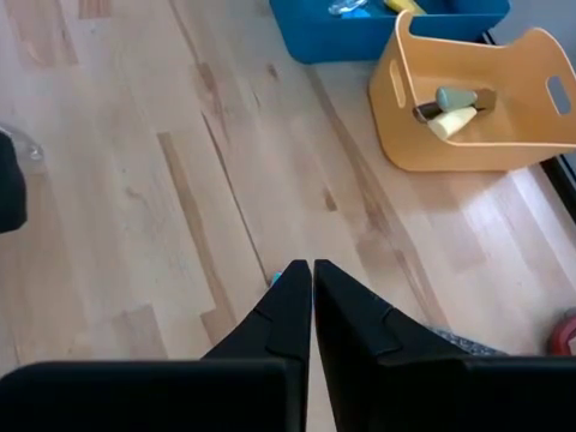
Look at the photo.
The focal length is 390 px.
What's the camera depth reading for the point at <51, 39>? Roughly is fine. Write numbers in words. -> three hundred thirty millimetres
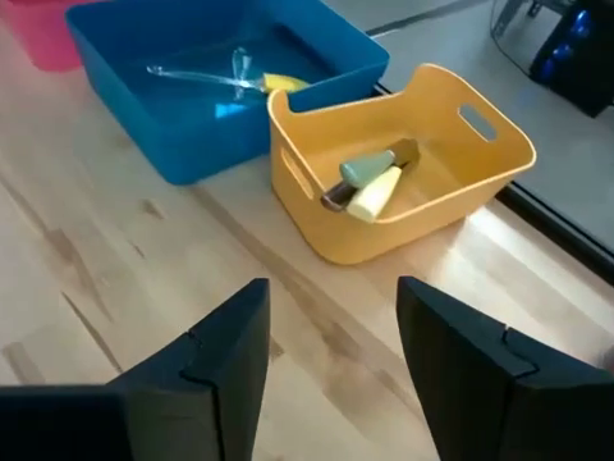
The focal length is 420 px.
What's the camera depth reading for the point at <288, 210>? Roughly is fine. Write numbers in words. -> three hundred fifty-three millimetres
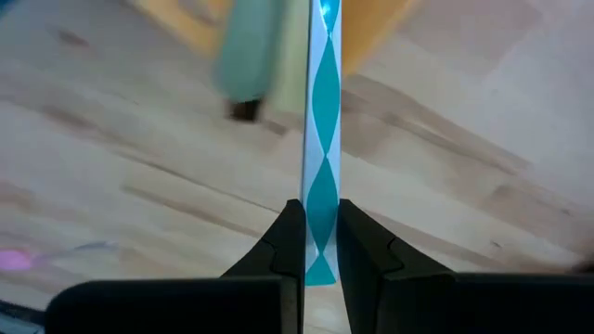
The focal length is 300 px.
What's the camera depth reading for the point at <308, 123>? Roughly is fine. Write numbers in words. -> ninety-two millimetres
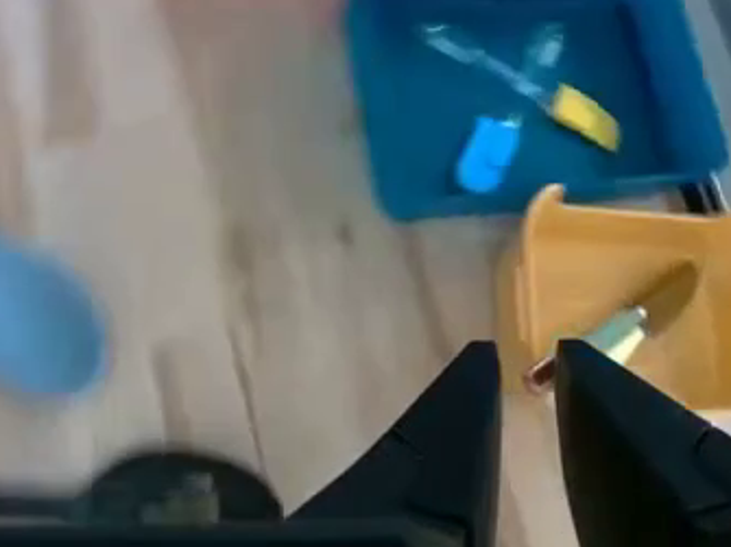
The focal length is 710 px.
What's the camera depth reading for the point at <463, 190>? Roughly is fine. Write numbers in words. -> four hundred eighty-five millimetres
